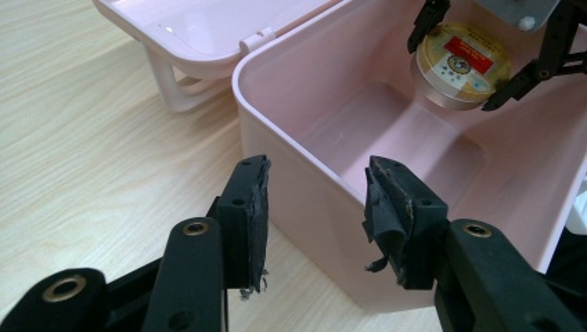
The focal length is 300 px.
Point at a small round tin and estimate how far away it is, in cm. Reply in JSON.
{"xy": [461, 67], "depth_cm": 22.2}
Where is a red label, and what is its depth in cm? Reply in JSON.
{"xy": [456, 46], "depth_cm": 22.9}
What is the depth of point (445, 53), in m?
0.227
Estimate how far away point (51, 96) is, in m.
0.282
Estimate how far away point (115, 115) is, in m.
0.278
